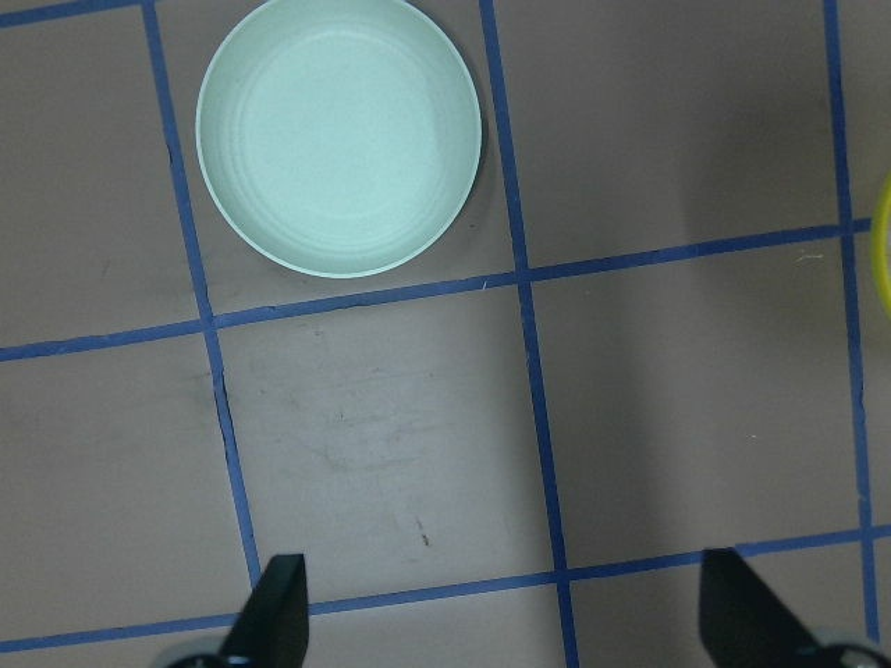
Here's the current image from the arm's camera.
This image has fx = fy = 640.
(1) Distance, please: fingertips to the pale green plate at (338, 125). I need it in mm. No need to be exact.
Solution: 385 mm
